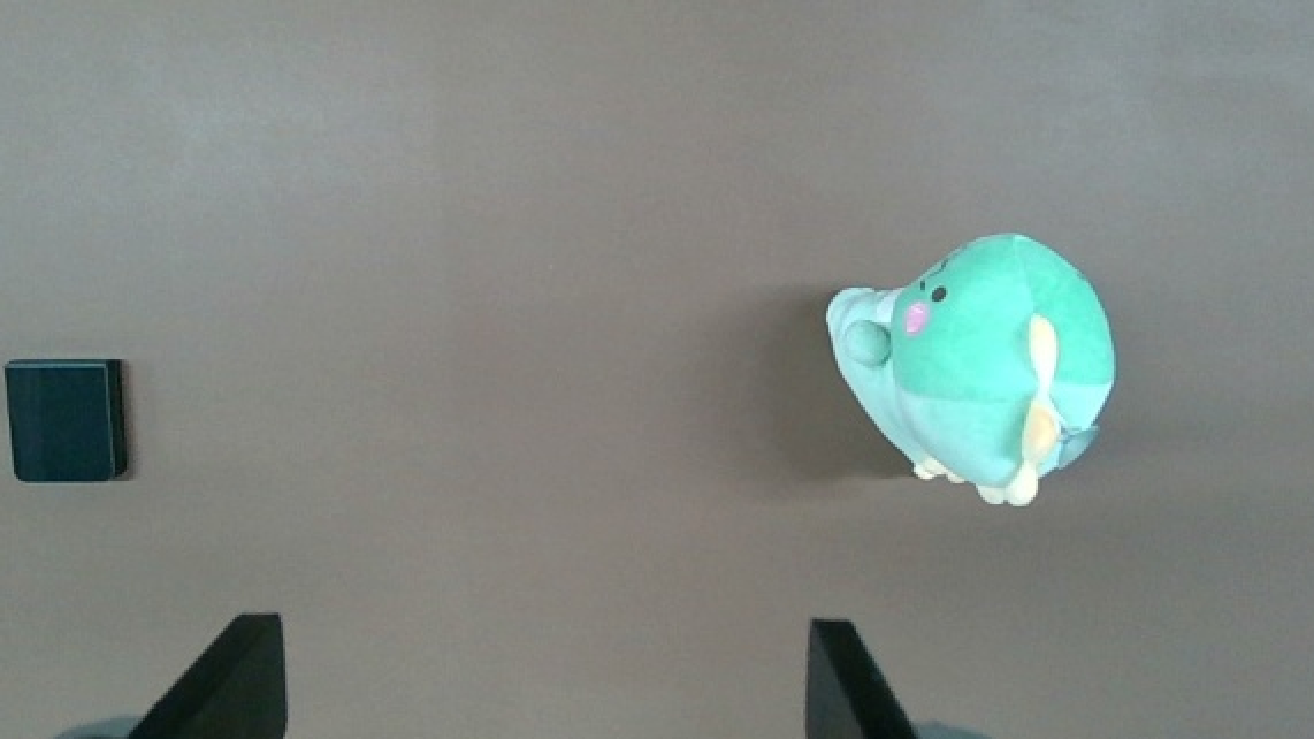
**ok so the phone and the green plush dinosaur, which one is further away from the camera in this shot**
the phone

**Grasp planning: width of the phone?**
approximately 78 mm

**In three-dimensional space, how far apart are the phone at (67,420) and the green plush dinosaur at (981,355)?**
approximately 581 mm

